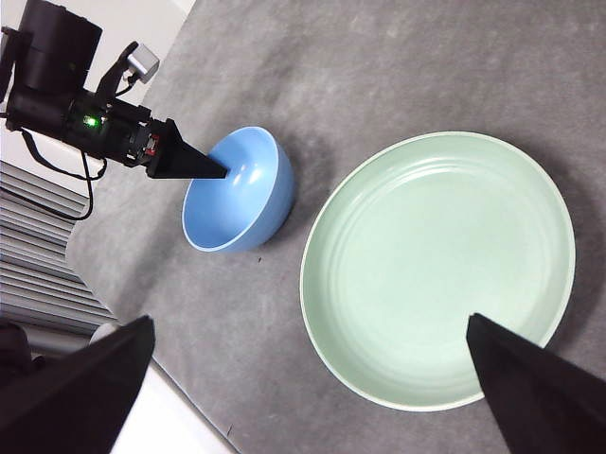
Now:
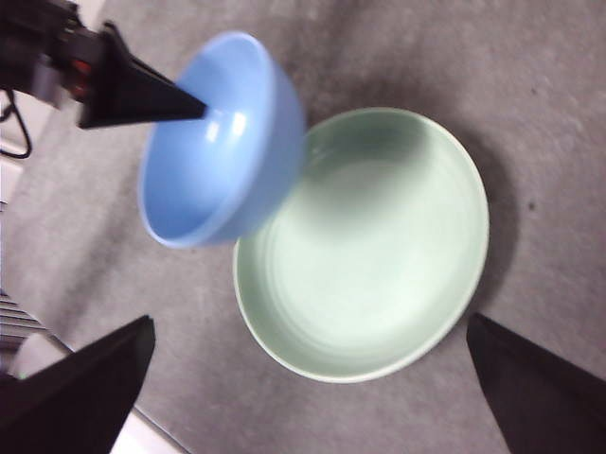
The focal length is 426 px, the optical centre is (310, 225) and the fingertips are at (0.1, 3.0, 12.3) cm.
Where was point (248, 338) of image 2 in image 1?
[309, 351]
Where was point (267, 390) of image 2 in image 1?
[325, 406]
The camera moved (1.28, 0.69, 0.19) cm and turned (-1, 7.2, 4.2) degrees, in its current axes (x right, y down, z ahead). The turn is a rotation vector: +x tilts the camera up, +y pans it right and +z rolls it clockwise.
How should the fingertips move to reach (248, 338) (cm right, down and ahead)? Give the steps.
In image 1: (309, 351)
Lens distortion: small
With the camera's turn undone = (309, 351) rotated by (1, -7.2, -4.2) degrees = (264, 345)
Parallax in x = 264 - 248 = 16 px
Pixels from centre = 264 - 310 = -46 px
Depth = (focal length * move right - pixels from centre * move ahead) / parallax = (426 * 1.28 - (-46) * 0.19) / 16 = (545.28 - (-8.74)) / 16 = 554.02 / 16 = 34.6 cm
Right of the camera = (x - centre x) * depth / focal length = (248 - 310) * 34.6 / 426 = -5.0 cm
Down from the camera = (y - centre y) * depth / focal length = (338 - 225) * 34.6 / 426 = 9.2 cm
Offset = (right, down, depth) - fingertips = (-5.0, 9.2, 34.6) - (0.1, 3.0, 12.3) = (-5.1, 6.2, 22.3) cm
If I closed now, would that point be between the fingertips? no
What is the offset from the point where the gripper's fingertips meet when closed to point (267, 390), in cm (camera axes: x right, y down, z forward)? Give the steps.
In image 1: (325, 406)
Lens distortion: small
With the camera's turn undone = (325, 406) rotated by (1, -7.2, -4.2) degrees = (284, 398)
Parallax in x = 284 - 267 = 17 px
Pixels from centre = 284 - 310 = -26 px
Depth = (focal length * move right - pixels from centre * move ahead) / parallax = (426 * 1.28 - (-26) * 0.19) / 17 = (545.28 - (-4.94)) / 17 = 550.22 / 17 = 32.4 cm
Right of the camera = (x - centre x) * depth / focal length = (267 - 310) * 32.4 / 426 = -3.3 cm
Down from the camera = (y - centre y) * depth / focal length = (390 - 225) * 32.4 / 426 = 12.5 cm
Offset = (right, down, depth) - fingertips = (-3.3, 12.5, 32.4) - (0.1, 3.0, 12.3) = (-3.4, 9.5, 20.1) cm
If I closed now, would that point be between the fingertips? no
